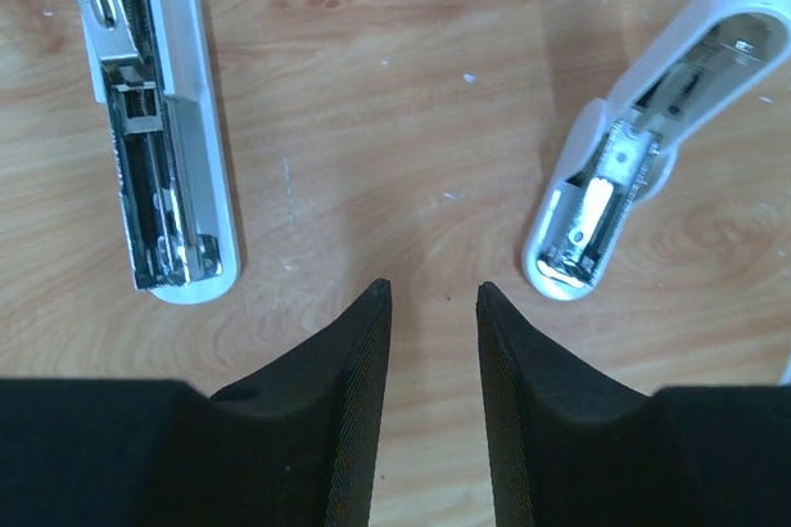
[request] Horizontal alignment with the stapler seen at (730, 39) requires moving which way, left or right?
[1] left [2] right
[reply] [2] right
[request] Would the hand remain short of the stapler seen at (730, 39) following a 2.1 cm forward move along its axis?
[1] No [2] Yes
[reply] [2] Yes
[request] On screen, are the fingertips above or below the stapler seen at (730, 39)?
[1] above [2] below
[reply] [2] below
